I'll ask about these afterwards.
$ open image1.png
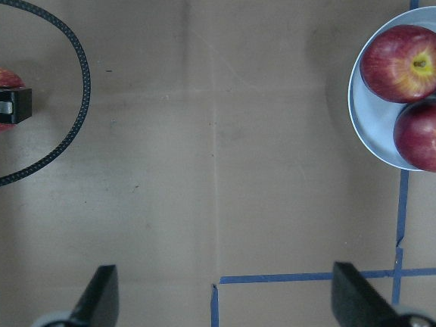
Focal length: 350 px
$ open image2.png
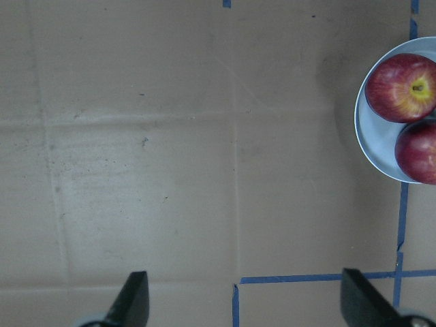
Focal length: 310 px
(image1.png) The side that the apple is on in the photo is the right.
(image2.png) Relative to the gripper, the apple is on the right.
